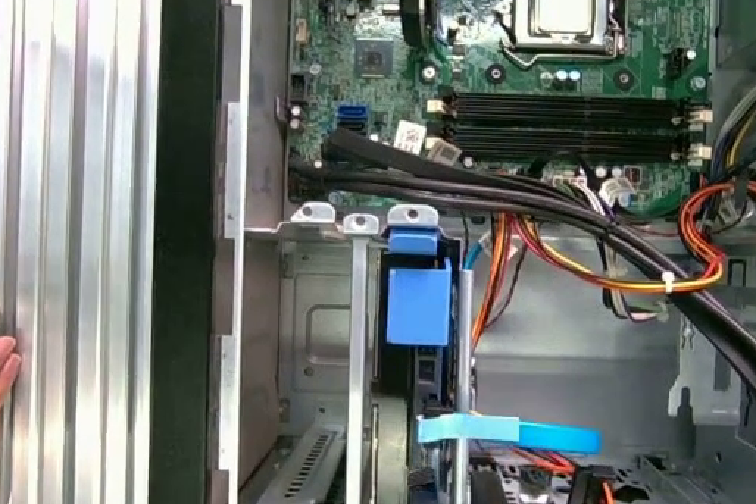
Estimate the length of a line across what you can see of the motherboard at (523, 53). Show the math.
True span ~ 24.7 cm
Edge pixels: (291, 45), (710, 60)
Apparent span = sqrt((710 - 291)**2 + (60 - 45)**2) = 419 px
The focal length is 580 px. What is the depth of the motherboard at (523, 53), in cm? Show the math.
Depth = focal length * true span / apparent span = 580 * 24.7 / 419 = 34.2 cm
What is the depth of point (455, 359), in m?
0.21
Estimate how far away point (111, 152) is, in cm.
35.8
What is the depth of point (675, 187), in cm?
34.0
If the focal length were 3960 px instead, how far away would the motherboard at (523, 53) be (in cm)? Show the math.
Depth = focal length * true span / apparent span = 3960 * 24.7 / 419 = 233.4 cm
